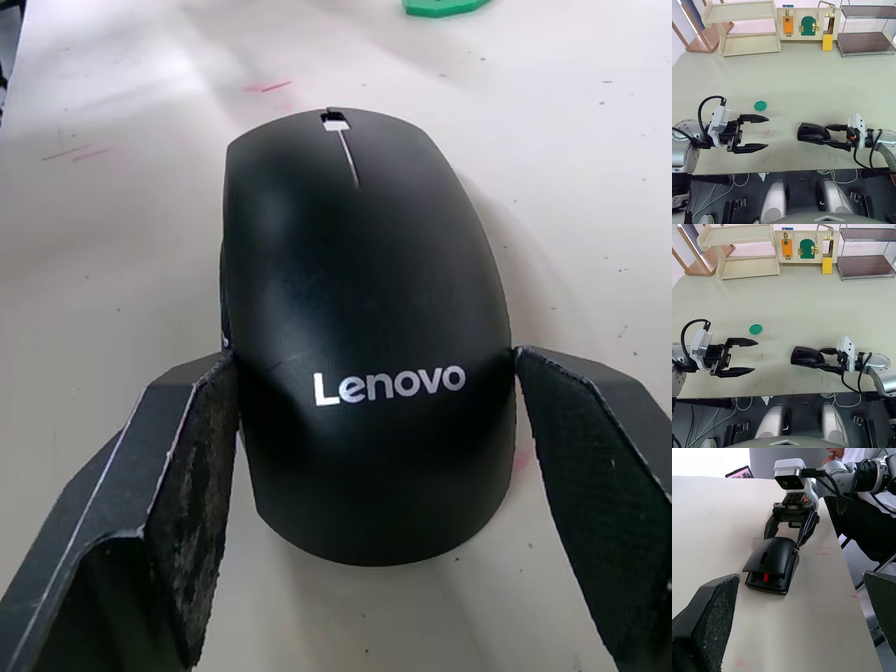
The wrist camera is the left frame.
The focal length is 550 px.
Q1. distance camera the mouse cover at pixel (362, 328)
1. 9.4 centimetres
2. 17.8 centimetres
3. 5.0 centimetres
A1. 1

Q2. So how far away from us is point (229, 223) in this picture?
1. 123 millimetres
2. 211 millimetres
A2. 1

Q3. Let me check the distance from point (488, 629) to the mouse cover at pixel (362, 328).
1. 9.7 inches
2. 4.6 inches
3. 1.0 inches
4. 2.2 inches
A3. 4

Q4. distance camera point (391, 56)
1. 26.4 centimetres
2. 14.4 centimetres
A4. 1

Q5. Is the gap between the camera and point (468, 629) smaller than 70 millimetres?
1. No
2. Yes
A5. 1

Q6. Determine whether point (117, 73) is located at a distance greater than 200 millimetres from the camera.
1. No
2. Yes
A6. 2

